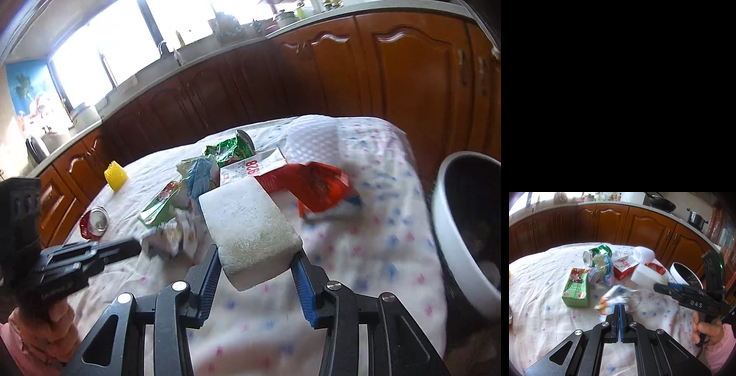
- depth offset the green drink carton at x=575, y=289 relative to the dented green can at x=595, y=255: -0.9in.
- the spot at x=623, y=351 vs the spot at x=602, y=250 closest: The spot at x=623, y=351.
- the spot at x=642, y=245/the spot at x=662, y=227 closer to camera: The spot at x=662, y=227.
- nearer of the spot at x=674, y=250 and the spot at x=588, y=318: The spot at x=588, y=318.
